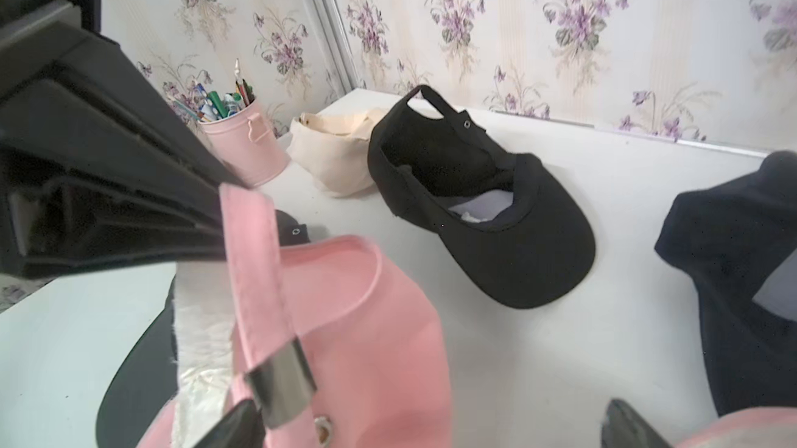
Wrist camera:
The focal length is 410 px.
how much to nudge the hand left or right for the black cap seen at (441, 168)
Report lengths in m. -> right 0.02 m
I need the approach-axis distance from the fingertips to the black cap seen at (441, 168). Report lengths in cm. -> about 39 cm
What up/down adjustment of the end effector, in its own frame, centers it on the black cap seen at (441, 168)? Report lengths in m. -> down 0.11 m
